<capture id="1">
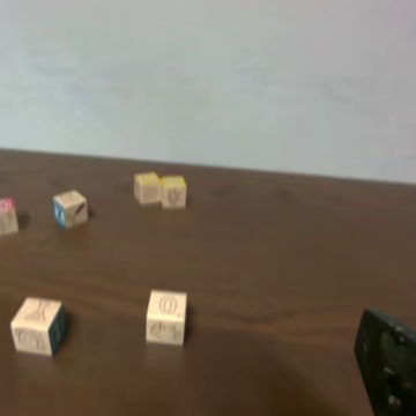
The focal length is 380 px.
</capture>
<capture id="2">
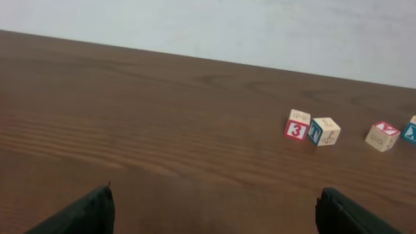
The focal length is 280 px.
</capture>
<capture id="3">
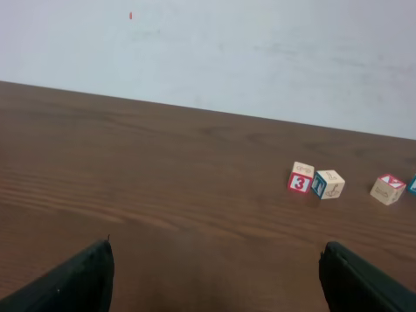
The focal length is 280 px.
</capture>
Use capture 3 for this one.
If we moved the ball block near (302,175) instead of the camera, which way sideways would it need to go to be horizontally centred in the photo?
left
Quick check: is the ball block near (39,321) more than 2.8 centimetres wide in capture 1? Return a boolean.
true
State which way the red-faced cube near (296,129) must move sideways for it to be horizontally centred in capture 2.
left
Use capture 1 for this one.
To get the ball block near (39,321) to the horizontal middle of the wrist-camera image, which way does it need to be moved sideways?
right
